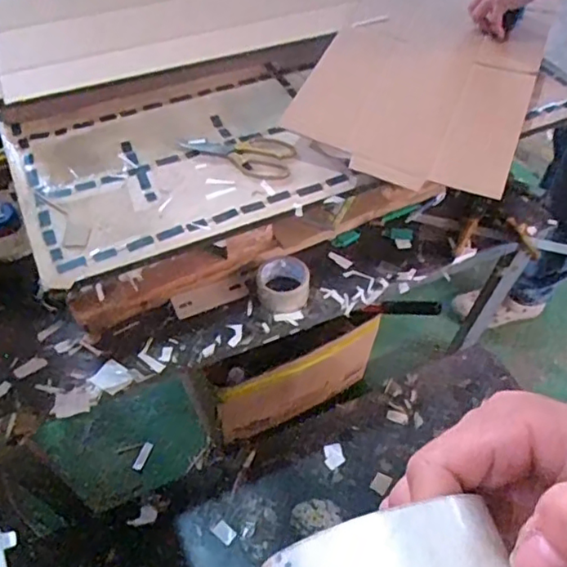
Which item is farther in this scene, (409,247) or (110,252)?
(409,247)

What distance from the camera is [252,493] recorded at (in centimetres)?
136.3

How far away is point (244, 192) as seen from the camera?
958 mm

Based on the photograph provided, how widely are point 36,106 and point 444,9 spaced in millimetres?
781

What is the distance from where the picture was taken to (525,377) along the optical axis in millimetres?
1787

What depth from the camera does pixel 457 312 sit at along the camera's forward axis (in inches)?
71.44

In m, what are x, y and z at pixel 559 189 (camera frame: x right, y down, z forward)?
(0.659, -0.225, 1.411)

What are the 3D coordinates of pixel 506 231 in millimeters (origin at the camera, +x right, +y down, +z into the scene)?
(441, -103, 1170)

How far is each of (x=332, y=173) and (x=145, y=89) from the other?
396 mm

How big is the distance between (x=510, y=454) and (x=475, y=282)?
5.440ft

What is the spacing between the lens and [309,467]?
1395 mm

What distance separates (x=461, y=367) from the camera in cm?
156.7

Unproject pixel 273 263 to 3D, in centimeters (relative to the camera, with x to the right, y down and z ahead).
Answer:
(-1.9, -3.6, 107.4)

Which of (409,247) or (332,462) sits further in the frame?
(332,462)

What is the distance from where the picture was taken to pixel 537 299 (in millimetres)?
1747

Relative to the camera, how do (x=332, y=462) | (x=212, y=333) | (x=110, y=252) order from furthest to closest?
(x=332, y=462) → (x=212, y=333) → (x=110, y=252)

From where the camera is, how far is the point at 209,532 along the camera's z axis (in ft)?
4.286

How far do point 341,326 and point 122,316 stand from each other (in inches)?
22.70

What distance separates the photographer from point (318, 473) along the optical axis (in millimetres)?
1389

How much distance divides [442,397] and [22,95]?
3.855 feet

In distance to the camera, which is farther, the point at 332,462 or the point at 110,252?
the point at 332,462

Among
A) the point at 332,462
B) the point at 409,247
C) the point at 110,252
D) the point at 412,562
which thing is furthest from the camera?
the point at 332,462

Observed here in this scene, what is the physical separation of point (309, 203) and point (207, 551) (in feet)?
2.696
